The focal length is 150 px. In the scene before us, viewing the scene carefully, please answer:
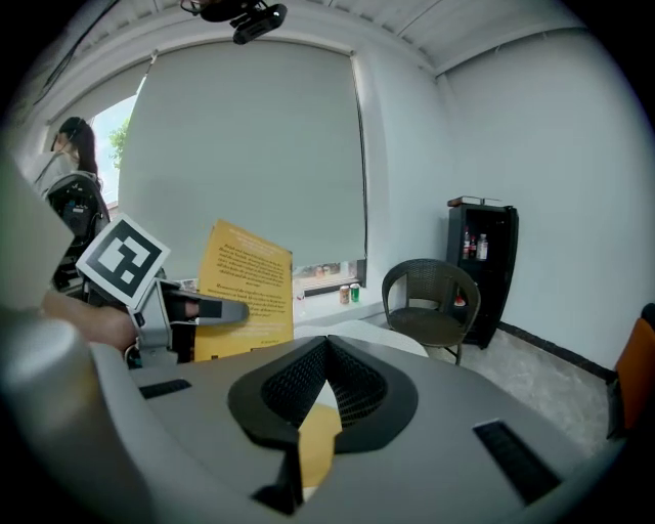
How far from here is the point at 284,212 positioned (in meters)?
0.912

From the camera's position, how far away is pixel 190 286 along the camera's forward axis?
2.796 ft

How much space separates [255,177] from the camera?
31.90 inches

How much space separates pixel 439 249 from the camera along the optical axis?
115.2 cm

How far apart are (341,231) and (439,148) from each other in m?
1.182

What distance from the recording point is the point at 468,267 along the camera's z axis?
0.869 meters

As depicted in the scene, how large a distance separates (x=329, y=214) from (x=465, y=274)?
926mm

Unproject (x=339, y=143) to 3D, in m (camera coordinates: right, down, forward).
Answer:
(0.089, -0.838, 0.939)

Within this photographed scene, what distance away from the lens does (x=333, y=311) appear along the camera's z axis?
895 millimetres

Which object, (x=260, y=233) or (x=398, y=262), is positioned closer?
(x=260, y=233)

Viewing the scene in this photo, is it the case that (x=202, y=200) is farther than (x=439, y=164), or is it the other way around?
(x=439, y=164)

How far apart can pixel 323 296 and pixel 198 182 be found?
109.5 cm

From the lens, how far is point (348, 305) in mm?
948

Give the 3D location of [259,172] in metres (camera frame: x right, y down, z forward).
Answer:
(-0.404, -0.538, 0.811)

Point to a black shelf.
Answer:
(481, 266)

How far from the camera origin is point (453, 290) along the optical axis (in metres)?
0.813

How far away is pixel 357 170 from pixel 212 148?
38.41 inches

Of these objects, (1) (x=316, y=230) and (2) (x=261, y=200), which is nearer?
(2) (x=261, y=200)
